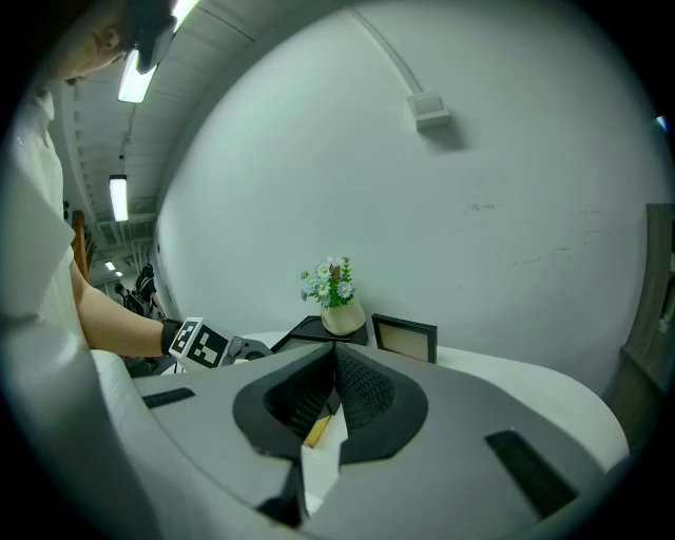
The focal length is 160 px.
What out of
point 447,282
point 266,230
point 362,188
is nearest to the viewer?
point 447,282

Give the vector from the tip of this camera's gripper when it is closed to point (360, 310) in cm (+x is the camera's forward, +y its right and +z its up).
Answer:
(28.8, 6.4, -5.8)

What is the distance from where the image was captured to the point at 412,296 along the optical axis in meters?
0.407

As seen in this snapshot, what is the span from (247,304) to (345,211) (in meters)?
0.683

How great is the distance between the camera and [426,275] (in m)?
0.382

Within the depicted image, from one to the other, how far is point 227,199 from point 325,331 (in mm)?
766

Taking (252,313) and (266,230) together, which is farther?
(252,313)

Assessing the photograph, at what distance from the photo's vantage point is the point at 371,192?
0.396 meters

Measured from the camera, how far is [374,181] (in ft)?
1.266

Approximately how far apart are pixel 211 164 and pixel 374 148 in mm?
950

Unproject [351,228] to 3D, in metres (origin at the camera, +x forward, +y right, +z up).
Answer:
(0.441, 0.040, 0.109)

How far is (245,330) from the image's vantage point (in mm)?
840

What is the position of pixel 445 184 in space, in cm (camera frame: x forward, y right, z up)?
(31.5, 25.9, 19.9)

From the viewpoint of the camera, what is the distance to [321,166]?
43.6 cm

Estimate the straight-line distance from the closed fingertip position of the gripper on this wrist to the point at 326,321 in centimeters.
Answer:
29.4

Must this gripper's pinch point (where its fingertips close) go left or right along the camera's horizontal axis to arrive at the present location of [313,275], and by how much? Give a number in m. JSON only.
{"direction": "left", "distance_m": 0.047}

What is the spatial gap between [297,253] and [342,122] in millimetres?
441

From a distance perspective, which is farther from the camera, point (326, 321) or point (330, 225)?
point (330, 225)

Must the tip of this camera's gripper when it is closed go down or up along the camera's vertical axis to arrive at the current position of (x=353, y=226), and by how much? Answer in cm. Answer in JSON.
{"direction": "up", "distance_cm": 16.7}

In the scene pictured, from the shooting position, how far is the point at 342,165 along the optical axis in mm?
410

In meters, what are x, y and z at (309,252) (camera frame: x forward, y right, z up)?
(0.518, -0.092, 0.047)

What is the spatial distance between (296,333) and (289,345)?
0.039 metres

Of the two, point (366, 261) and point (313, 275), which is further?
point (366, 261)

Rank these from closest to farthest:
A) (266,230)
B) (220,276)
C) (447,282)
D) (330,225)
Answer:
1. (447,282)
2. (330,225)
3. (266,230)
4. (220,276)

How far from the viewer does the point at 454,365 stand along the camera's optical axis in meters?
0.268

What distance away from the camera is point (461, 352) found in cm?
29.1

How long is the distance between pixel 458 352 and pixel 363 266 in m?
0.331
